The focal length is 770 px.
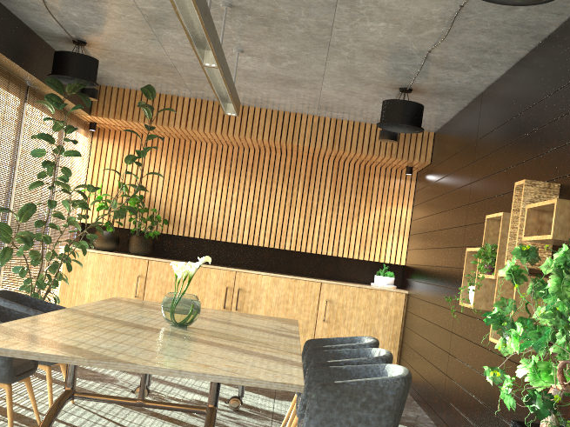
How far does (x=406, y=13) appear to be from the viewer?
5.86 metres

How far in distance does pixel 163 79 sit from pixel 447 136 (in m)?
3.57

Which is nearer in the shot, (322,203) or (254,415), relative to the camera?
(254,415)

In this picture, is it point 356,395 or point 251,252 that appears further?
point 251,252

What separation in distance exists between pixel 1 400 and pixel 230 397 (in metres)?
2.30

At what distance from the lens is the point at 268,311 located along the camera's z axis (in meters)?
10.9

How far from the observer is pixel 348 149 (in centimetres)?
1053

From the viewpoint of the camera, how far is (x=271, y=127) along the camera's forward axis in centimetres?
1055

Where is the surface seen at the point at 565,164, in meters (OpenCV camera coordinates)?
(1.86, -0.33, 5.04)

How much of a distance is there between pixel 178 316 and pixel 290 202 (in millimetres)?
6106

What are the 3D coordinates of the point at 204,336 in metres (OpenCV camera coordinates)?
(-0.55, 0.85, 5.36)

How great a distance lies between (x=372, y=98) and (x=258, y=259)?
12.3 ft

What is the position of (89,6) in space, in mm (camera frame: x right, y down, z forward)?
(-1710, -1813, 6978)

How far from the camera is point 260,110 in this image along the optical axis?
10755 millimetres

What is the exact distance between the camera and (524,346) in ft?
9.61

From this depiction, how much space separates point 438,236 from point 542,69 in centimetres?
363

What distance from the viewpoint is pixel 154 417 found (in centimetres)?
675

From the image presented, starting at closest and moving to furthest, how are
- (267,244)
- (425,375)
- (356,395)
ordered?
(356,395), (425,375), (267,244)

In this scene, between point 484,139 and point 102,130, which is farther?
point 102,130

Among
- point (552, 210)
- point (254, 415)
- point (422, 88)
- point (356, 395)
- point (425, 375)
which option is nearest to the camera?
point (356, 395)

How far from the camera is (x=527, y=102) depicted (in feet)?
20.2

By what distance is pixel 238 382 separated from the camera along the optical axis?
380cm

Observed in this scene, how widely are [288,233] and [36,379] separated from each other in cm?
475
